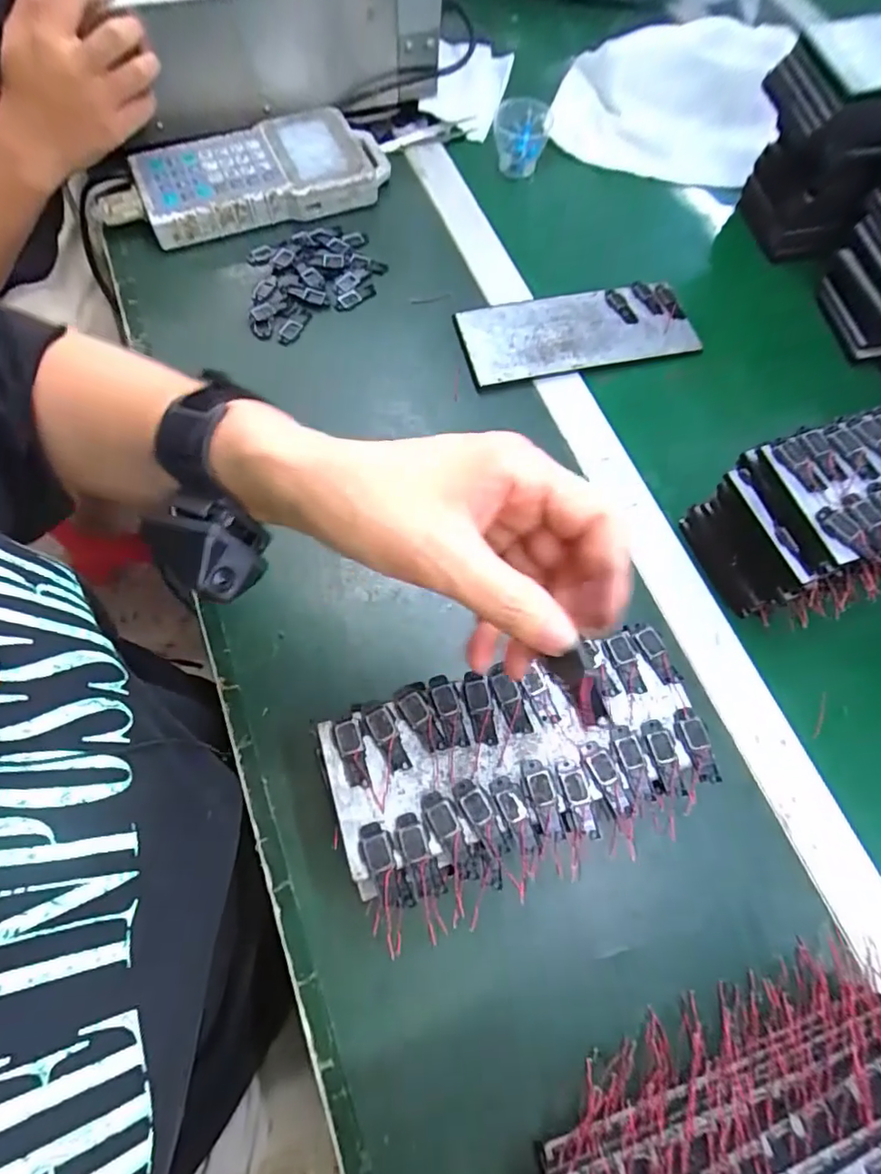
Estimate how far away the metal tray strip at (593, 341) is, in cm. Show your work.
Opposite edges: (463, 350), (684, 313)
True span: about 19.1 cm
Apparent span = sqrt((684 - 463)^2 + (350 - 313)^2) = 224 px
Focal length: about 570 px
Depth = focal length * true span / apparent span = 570 * 19.1 / 224 = 48.6 cm
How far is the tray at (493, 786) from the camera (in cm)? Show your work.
Opposite edges: (340, 837), (686, 692)
True span: about 20.1 cm
Apparent span = sqrt((686 - 340)^2 + (837 - 692)^2) = 375 px
Depth = focal length * true span / apparent span = 570 * 20.1 / 375 = 30.6 cm
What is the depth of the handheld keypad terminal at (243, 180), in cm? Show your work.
Opposite edges: (146, 219), (386, 160)
True span: about 22.8 cm
Apparent span = sqrt((386 - 146)^2 + (219 - 160)^2) = 247 px
Depth = focal length * true span / apparent span = 570 * 22.8 / 247 = 52.6 cm
